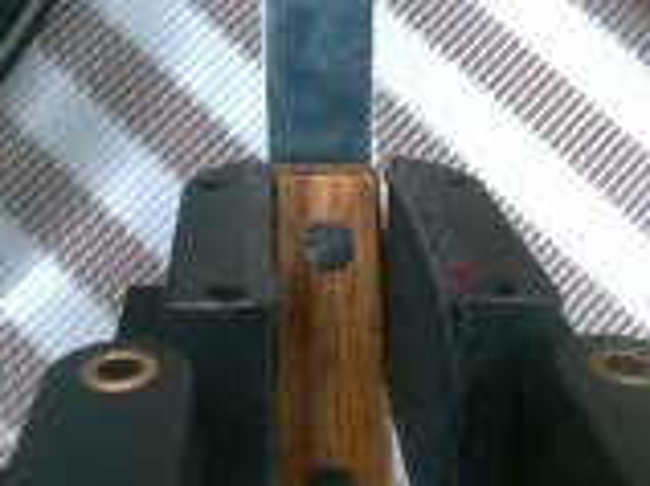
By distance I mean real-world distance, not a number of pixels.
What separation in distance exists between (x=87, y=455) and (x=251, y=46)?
0.118 m

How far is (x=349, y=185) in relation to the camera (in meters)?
0.109

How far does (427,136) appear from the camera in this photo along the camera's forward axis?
0.554 feet

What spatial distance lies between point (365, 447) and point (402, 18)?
0.098 metres

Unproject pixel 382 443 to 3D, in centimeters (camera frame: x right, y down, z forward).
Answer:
(0.6, 2.3, 10.2)

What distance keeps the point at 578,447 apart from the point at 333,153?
5.3 centimetres

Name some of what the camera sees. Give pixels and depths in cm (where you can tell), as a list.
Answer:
- knife (320, 316): 10.4 cm
- striped placemat (558, 112)

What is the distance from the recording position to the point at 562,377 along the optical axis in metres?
0.077

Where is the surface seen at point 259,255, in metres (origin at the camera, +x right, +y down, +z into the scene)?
(-0.007, 0.001, 0.089)

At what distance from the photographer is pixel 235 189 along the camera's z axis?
104 millimetres

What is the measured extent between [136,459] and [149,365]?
0.013 m

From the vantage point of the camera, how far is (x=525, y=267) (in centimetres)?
8.9

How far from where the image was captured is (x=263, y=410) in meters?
0.083

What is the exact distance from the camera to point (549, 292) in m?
0.086

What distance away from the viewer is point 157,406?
72 millimetres
